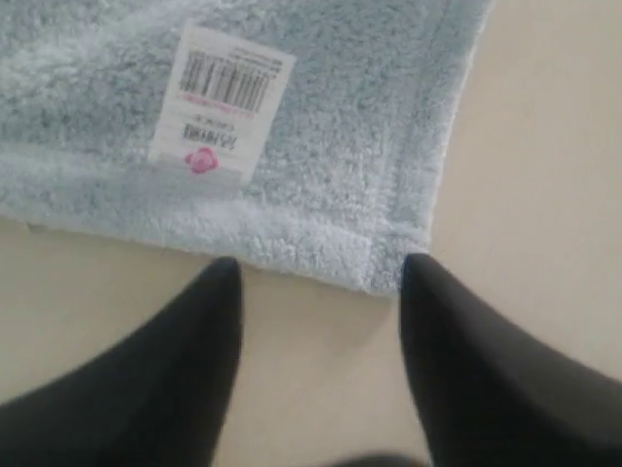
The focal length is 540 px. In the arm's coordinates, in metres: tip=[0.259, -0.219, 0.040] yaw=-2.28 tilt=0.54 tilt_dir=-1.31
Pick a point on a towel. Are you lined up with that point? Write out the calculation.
Towel: at (77, 16)
Spot straight below the gripper: (272, 292)
Error right in the image ~ -0.057 m
Error up in the image ~ 0.080 m
Image right, in the arm's axes = (cos(yaw), sin(yaw)) = (cos(-2.28), sin(-2.28)) = (-0.651, -0.759)
Image up, in the arm's axes = (-sin(yaw), cos(yaw)) = (0.759, -0.651)
Move = error right * image right + error up * image up = -0.057 * (-0.651, -0.759) + 0.080 * (0.759, -0.651) = (0.098, -0.009) m
Goal = tip + move = (0.259, -0.219) + (0.098, -0.009) = (0.357, -0.228) m
Length of the move = sqrt(0.098**2 + (-0.009)**2) = 0.098 m
Lined up (within 0.02 m)? 0.098 >= 0.02, so no
